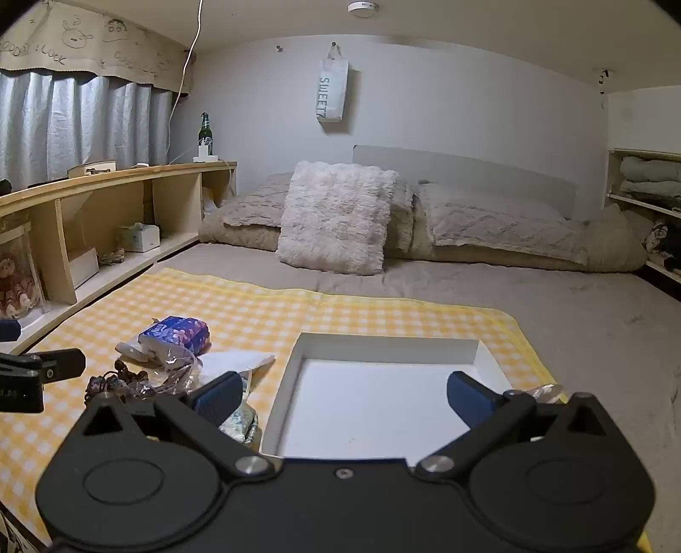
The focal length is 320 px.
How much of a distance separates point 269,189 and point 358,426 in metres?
1.00

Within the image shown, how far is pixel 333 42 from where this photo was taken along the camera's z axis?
1090mm

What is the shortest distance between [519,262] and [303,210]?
2.630ft

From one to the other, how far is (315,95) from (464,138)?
70.0cm

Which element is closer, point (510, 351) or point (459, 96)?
point (510, 351)

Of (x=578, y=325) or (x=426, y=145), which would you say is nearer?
(x=578, y=325)

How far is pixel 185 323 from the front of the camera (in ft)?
1.61

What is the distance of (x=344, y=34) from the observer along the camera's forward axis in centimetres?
108.2

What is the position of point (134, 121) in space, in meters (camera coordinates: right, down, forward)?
(-0.864, -0.708, 0.923)

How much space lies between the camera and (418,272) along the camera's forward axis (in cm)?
100.6

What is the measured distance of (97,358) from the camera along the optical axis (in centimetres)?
42.2

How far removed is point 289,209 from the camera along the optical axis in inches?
39.68

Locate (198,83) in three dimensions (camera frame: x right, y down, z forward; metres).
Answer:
(-0.747, -1.065, 1.197)

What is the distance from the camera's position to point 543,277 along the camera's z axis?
38.73 inches

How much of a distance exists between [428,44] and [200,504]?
1619 mm

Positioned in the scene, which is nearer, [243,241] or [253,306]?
[253,306]

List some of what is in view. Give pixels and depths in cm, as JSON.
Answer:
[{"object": "empty white box", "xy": [383, 396], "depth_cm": 45.3}]

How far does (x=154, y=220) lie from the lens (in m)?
1.15
